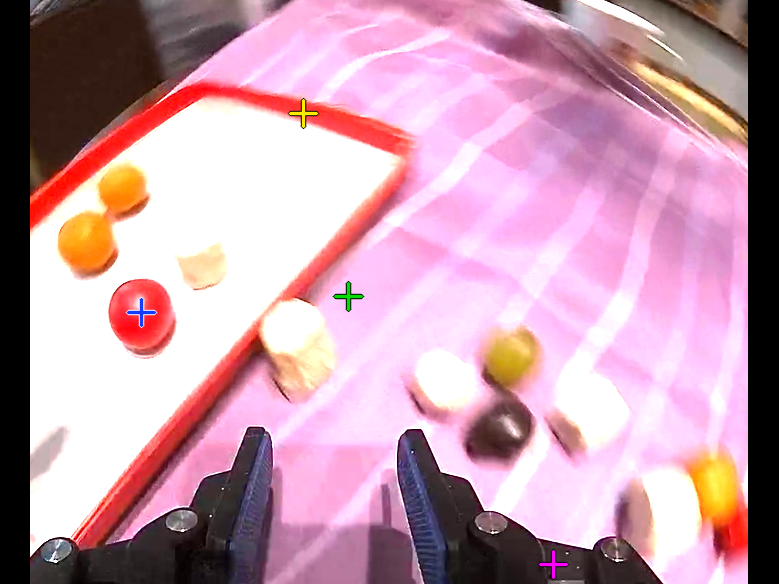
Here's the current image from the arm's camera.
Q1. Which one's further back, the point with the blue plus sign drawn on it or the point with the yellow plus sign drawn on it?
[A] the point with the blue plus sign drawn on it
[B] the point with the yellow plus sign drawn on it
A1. B

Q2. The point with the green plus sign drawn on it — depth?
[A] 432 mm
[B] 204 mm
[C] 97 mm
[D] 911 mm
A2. B

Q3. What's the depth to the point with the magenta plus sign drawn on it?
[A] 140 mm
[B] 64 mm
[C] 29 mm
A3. B

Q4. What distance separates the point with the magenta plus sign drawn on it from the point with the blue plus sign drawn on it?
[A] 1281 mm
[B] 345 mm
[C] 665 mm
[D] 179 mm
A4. D

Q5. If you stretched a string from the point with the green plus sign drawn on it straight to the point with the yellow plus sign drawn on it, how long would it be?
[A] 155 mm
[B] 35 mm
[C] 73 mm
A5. A

